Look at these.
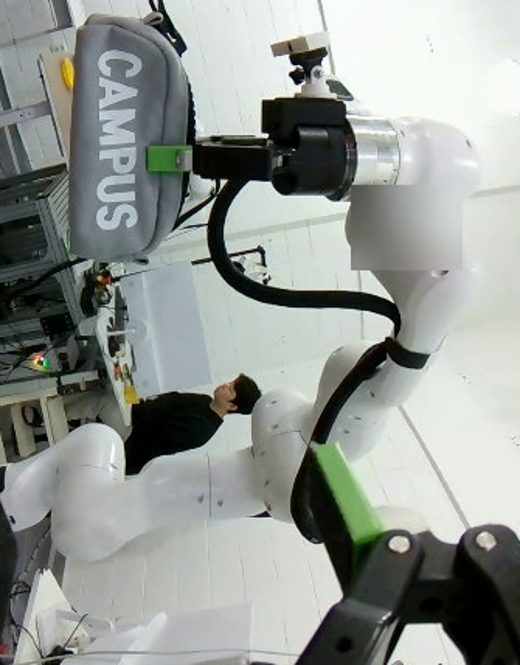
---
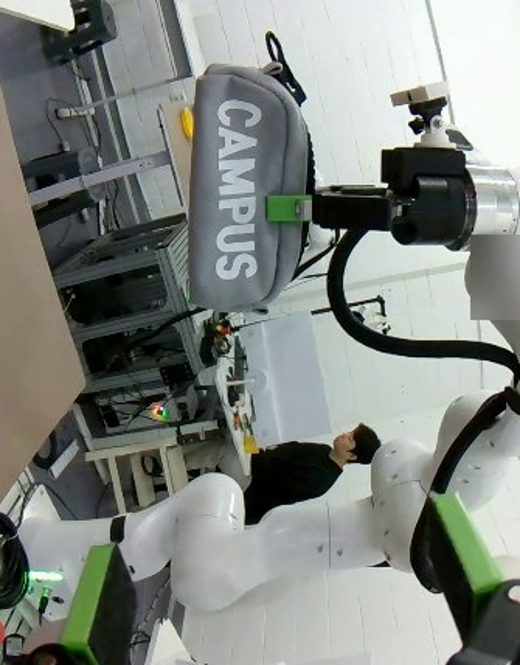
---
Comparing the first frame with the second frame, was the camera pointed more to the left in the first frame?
No
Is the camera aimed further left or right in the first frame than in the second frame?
Right
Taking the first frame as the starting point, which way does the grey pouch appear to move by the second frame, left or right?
Right
